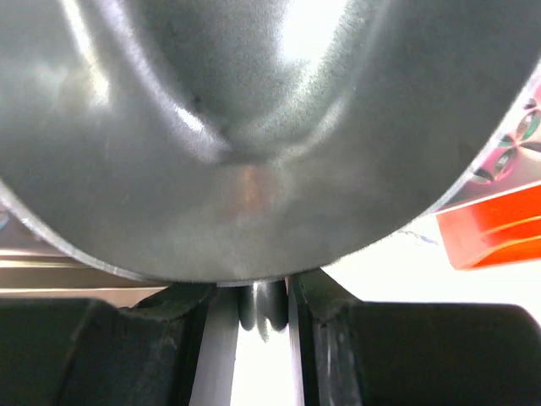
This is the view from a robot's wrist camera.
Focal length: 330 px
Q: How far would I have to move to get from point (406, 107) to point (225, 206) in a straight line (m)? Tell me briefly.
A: My estimate is 0.056m.
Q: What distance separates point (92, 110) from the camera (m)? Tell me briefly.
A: That's 0.075m.
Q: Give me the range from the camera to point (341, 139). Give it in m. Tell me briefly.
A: It's 0.100m away.
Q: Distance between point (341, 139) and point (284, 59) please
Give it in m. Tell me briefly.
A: Just about 0.029m.
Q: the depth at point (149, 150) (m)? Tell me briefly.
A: 0.087m.
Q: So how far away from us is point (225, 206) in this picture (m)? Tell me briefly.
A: That's 0.097m.
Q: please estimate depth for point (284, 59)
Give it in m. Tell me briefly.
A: It's roughly 0.098m from the lens.
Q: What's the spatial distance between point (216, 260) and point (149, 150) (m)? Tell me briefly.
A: 0.034m
